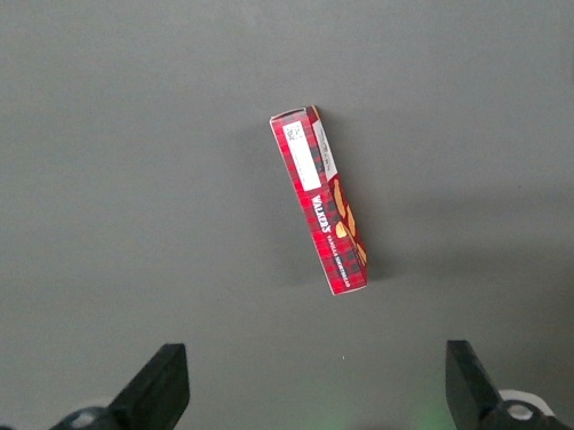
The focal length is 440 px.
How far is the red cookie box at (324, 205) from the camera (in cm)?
49.4
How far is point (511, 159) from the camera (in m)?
0.560
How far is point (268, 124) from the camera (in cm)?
56.9
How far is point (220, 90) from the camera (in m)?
0.561
